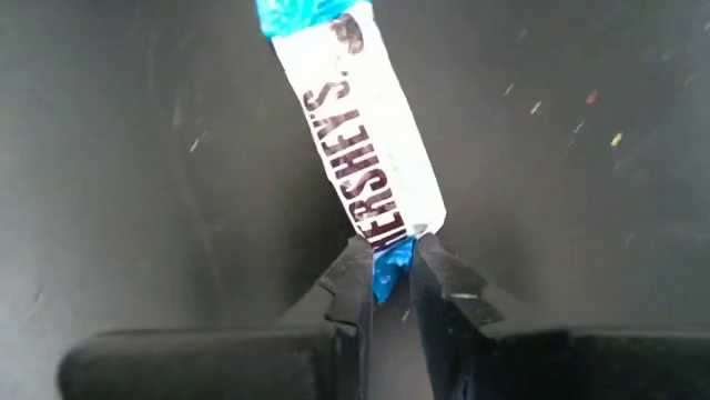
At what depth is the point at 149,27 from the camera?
10.5 centimetres

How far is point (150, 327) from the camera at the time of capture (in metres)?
0.11

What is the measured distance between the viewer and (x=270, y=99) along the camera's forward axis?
0.11 meters

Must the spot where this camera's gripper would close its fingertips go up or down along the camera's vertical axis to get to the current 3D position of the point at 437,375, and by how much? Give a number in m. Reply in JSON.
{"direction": "down", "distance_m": 0.022}

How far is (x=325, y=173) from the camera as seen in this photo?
10.8cm

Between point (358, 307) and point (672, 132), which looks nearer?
point (358, 307)

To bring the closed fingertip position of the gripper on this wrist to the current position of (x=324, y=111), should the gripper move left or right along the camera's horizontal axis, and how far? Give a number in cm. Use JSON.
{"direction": "left", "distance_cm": 1.9}

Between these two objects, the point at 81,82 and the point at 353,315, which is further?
the point at 81,82

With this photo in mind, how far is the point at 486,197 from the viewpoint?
0.360 feet

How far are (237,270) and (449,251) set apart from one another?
0.212 feet

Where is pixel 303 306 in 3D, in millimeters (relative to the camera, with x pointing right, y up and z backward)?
(-9, -20, -66)

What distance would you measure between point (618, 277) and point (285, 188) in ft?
0.35

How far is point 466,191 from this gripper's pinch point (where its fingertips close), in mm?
32

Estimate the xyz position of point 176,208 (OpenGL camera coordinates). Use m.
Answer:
(-0.053, -0.003, -0.108)

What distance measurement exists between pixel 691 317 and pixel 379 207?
0.10m

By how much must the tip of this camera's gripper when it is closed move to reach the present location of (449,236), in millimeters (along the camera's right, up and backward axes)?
(19, 7, -1)

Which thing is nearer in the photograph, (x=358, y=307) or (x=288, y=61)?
(x=358, y=307)

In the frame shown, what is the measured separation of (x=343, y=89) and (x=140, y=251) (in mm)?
78

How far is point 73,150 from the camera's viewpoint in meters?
0.11

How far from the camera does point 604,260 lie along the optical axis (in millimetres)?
111

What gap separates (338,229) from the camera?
0.11 m

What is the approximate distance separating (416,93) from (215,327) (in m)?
0.09

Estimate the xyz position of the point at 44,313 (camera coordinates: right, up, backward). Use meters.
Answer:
(-0.093, -0.035, -0.108)

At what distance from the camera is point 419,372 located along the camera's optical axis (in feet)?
0.36

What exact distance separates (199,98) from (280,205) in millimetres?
40
